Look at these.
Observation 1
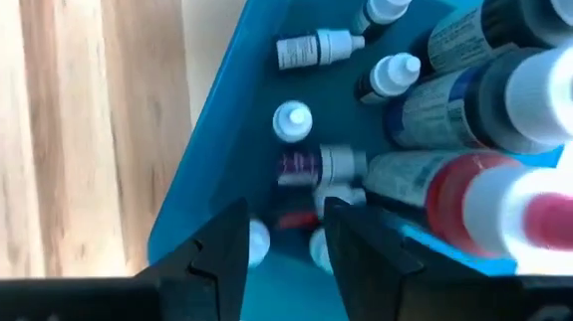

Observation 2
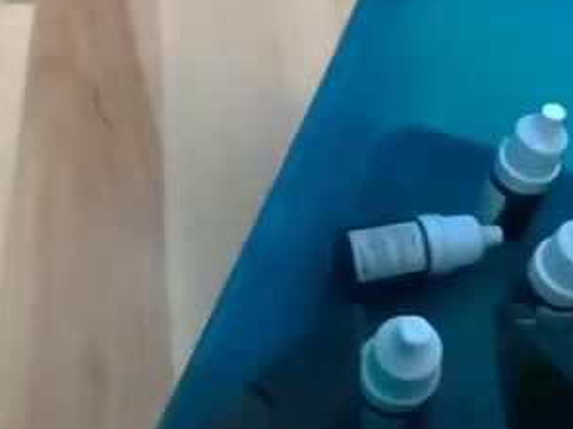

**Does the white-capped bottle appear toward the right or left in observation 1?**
right

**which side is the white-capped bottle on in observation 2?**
right

